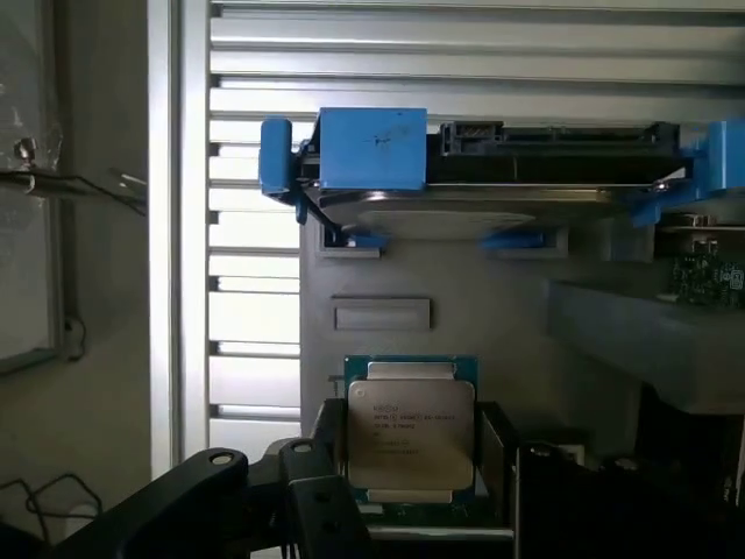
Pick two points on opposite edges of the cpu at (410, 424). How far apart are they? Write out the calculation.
Physical size ≈ 4.4 cm
Edges: (410, 356), (410, 502)
Size in the image = 502 - 356 = 146 px
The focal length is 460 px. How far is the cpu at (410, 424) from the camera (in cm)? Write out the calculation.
Depth = focal length × physical size / size in the image = 460 × 4.4 / 146 = 13.9 cm
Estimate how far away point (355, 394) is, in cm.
13.9
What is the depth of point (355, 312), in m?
0.259
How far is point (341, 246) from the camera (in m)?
0.249
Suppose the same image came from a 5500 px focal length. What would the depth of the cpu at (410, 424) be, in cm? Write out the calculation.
Depth = focal length × physical size / size in the image = 5500 × 4.4 / 146 = 165.8 cm
